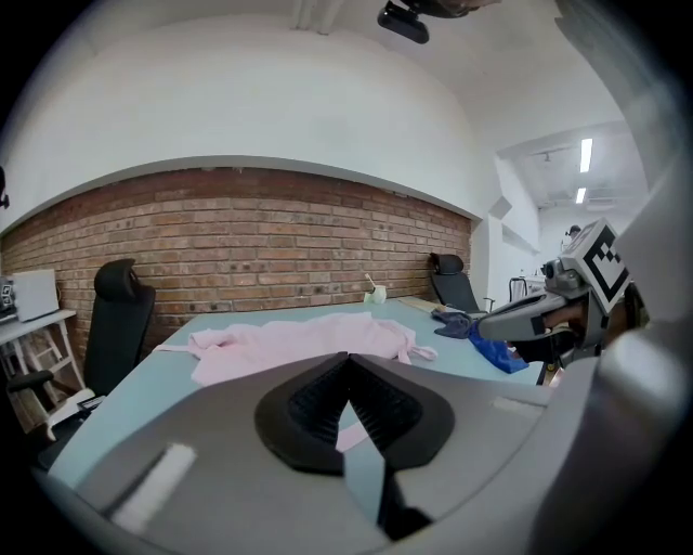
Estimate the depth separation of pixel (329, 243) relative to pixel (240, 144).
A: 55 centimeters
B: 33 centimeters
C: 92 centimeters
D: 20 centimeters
B

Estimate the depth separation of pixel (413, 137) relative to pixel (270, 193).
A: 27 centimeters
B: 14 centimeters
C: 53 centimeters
B

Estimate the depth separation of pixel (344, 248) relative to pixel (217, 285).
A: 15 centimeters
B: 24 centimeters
B

